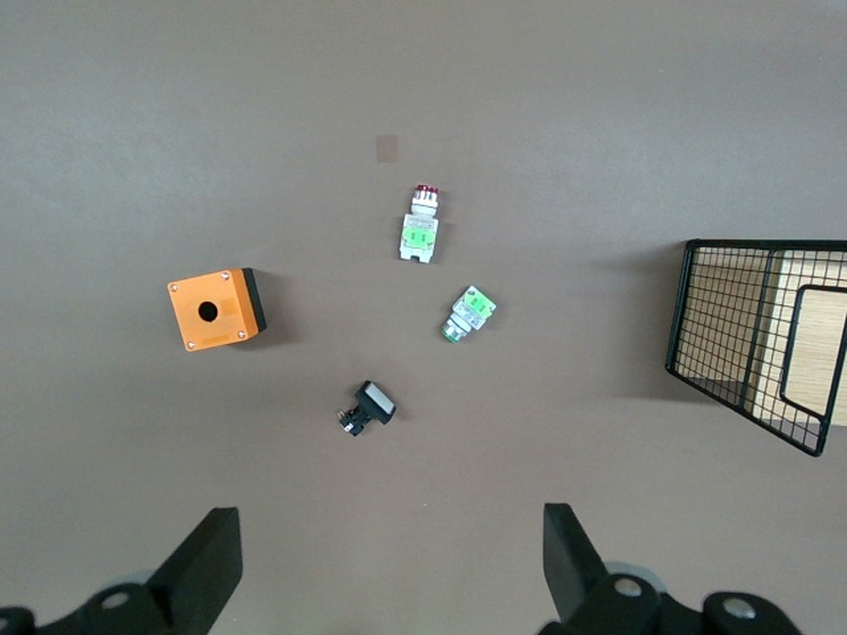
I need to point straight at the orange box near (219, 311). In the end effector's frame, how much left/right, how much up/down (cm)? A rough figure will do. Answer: It's 21 centimeters to the left and 4 centimeters up.
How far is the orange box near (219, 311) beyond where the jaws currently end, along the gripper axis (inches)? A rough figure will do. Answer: Estimated 15 inches.
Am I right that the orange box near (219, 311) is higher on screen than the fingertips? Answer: Yes.
